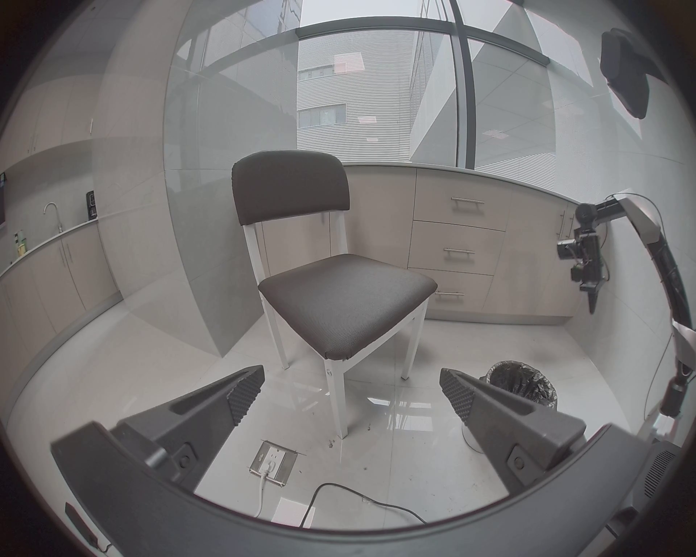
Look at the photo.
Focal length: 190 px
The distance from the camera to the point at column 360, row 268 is 0.55 meters.
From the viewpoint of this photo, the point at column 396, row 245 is 0.84 meters away.
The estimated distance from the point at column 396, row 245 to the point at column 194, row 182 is 0.87 meters.
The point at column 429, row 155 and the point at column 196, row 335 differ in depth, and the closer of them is the point at column 196, row 335.
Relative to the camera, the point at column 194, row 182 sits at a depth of 0.52 meters.
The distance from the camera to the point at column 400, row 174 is 0.70 meters.
